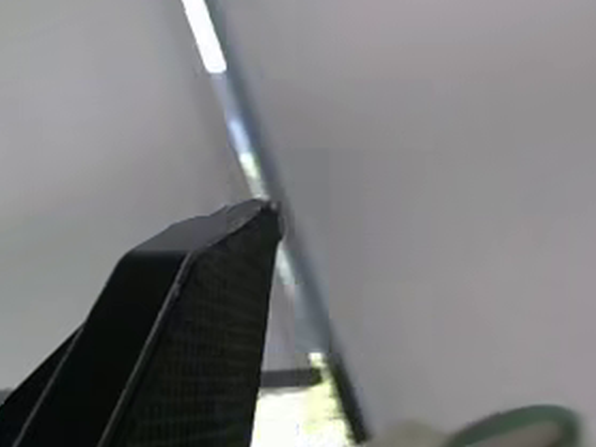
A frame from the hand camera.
Input: Distance between the spot at (161, 343) and the spot at (86, 338) please
Measure in cm.
Output: 0.6
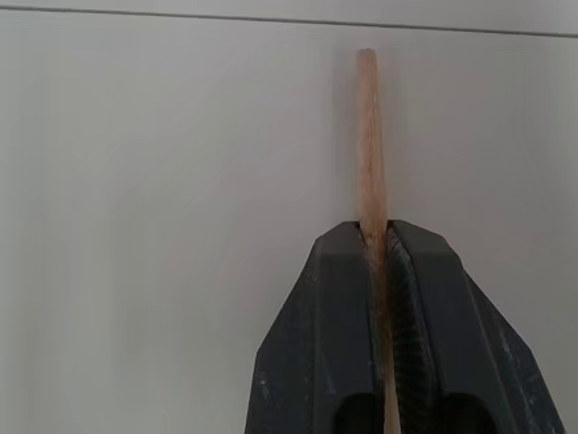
Input: Distance between the spot at (441, 270) and the spot at (101, 215) please
Measure in cm.
Output: 7.6
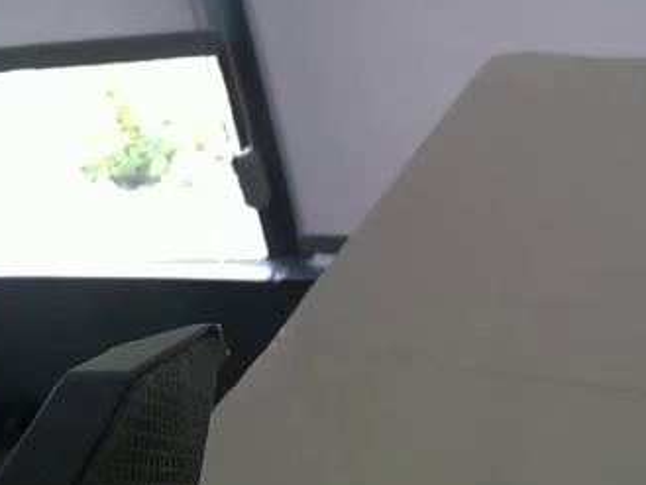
Input: Distance between the spot at (130, 436) and the spot at (154, 472) please
Measure in cm.
Output: 0.7
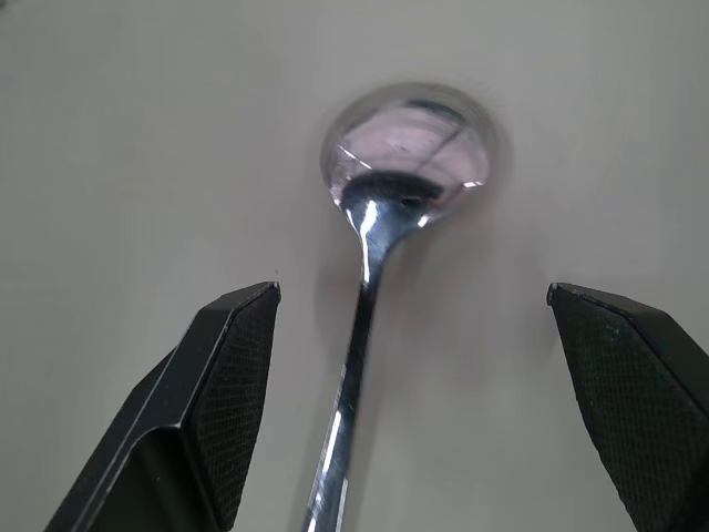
Input: Distance between the spot at (414, 247) and the spot at (669, 323) please
Measure in cm.
Output: 5.9
